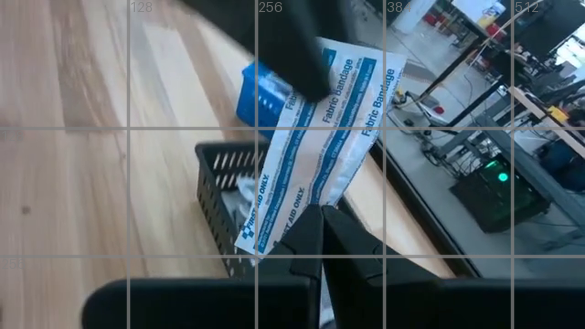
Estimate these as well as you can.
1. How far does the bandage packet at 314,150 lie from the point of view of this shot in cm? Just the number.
11.9
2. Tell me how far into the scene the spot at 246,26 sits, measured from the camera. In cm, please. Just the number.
9.0
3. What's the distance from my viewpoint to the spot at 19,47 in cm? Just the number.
24.8
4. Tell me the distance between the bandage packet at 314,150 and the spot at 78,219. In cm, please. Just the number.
16.5
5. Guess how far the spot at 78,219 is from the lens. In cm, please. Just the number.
18.6
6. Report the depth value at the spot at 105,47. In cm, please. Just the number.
30.0
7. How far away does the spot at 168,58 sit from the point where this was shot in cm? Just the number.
34.0
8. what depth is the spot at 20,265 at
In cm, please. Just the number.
15.8
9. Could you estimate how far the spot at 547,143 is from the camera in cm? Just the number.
264.4
